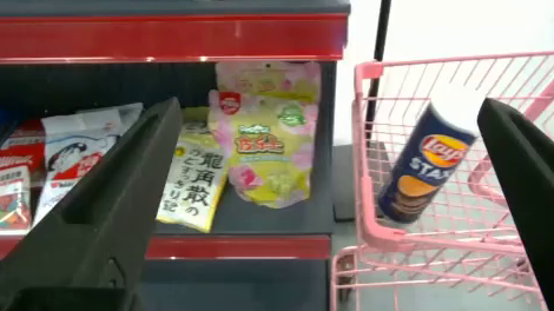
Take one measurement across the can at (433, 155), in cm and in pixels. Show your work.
Physical size ≈ 6.2 cm
Edge pixels: (406, 141), (455, 167)
Apparent size = √((455 − 406)² + (167 − 141)²) = 55 px
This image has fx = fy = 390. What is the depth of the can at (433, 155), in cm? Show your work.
Distance from the camera = focal length × physical size ÷ apparent size = 390 × 6.2 ÷ 55 = 44.0 cm
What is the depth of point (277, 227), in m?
0.66
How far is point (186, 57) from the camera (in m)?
0.35
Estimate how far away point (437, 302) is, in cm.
106.4
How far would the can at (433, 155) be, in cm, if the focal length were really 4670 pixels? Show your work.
Distance from the camera = focal length × physical size ÷ apparent size = 4670 × 6.2 ÷ 55 = 526.4 cm
